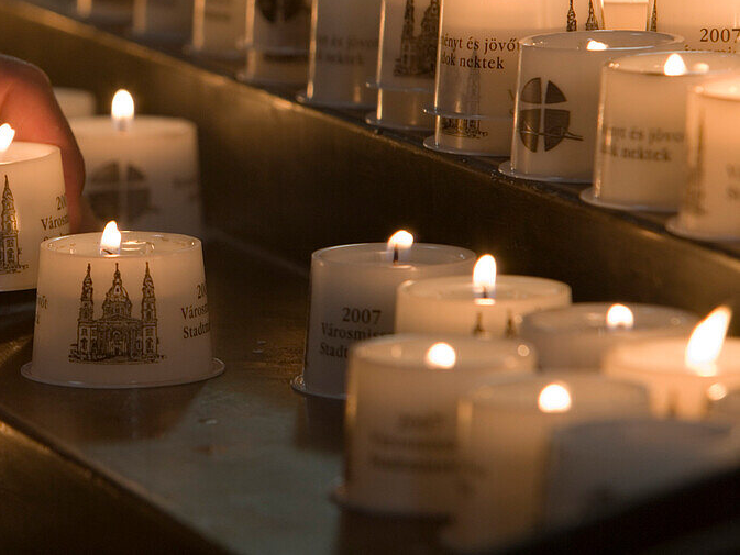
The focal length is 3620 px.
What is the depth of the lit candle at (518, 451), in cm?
102.8
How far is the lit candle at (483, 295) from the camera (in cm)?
110.8
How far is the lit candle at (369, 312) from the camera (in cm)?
117.1
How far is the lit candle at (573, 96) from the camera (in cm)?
119.7
